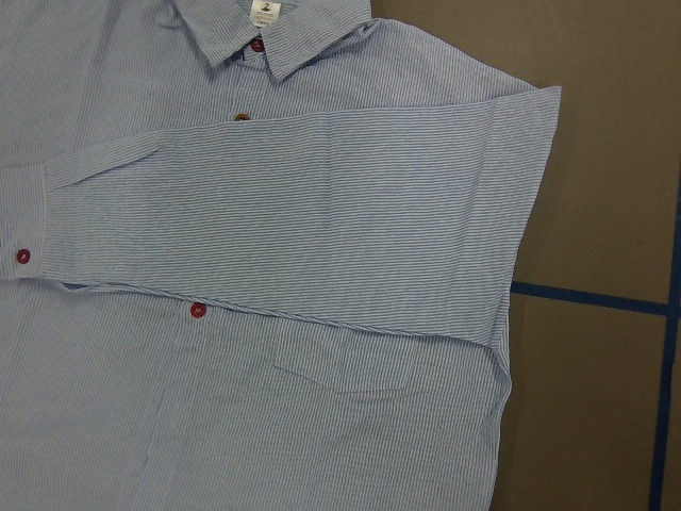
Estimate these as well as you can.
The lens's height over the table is 16.4 in.
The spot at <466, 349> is 0.0 in above the table.
